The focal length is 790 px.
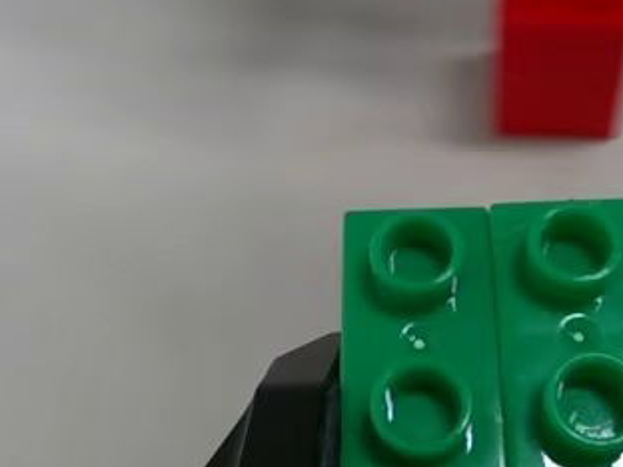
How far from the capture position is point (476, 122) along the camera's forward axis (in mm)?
197

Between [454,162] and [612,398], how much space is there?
0.406 feet

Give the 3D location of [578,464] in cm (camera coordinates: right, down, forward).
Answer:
(2.5, 2.1, 6.9)

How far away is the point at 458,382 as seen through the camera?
0.240 ft

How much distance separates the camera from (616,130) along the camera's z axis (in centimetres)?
18.6

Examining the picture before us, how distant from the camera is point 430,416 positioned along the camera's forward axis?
0.245 ft

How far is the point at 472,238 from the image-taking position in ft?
0.273

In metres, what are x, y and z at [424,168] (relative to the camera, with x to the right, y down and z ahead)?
(0.028, -0.016, 0.192)

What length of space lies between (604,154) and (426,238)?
0.385 feet

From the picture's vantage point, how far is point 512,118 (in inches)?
7.46

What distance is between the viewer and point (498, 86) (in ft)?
0.602

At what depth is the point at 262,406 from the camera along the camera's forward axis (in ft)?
0.246

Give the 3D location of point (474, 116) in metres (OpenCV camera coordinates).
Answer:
(0.041, -0.029, 0.198)

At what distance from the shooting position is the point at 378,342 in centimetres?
8.0
